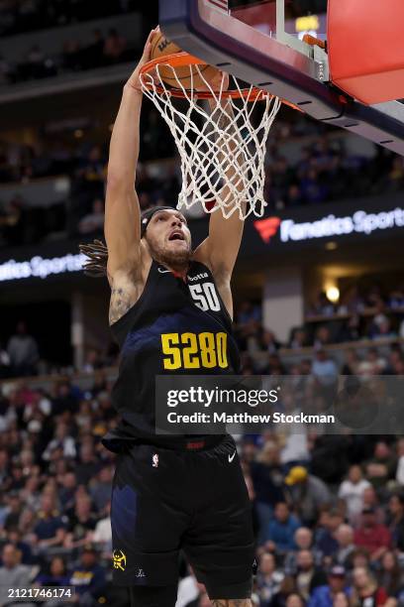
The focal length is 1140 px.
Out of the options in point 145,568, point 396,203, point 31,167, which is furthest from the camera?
point 31,167

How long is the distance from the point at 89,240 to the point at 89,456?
5.83m

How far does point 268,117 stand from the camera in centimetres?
529

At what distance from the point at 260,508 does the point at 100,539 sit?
69.6 inches

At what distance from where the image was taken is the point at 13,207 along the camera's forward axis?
20.7 m

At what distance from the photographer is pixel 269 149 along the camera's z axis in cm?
1894

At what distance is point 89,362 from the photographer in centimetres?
1936

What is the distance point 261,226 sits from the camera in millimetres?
18203

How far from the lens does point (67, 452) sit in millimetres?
15078

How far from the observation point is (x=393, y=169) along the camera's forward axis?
17047mm

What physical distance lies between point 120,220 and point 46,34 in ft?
63.9

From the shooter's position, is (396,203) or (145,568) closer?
(145,568)

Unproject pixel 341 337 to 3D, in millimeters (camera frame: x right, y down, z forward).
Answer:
(2035, 500, 16703)

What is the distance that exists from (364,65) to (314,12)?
113cm

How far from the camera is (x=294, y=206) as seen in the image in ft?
58.2

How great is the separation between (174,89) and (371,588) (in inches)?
212

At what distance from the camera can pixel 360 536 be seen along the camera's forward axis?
33.3 feet

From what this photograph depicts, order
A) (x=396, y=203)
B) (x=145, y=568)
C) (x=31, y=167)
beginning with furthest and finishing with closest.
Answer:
(x=31, y=167)
(x=396, y=203)
(x=145, y=568)

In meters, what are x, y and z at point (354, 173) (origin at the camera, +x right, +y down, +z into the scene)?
(2.32, -1.97, 17.28)

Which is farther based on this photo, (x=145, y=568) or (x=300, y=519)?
(x=300, y=519)

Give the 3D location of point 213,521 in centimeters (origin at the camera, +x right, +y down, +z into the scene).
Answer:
(5, 92, 482)

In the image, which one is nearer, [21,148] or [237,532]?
[237,532]

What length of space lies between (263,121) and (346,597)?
16.9 feet
